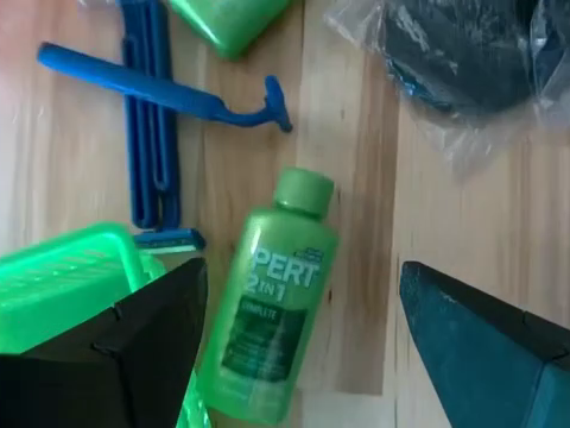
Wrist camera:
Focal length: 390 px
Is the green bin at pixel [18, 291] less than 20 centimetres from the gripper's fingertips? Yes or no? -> Yes
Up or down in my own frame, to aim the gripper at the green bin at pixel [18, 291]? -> Down
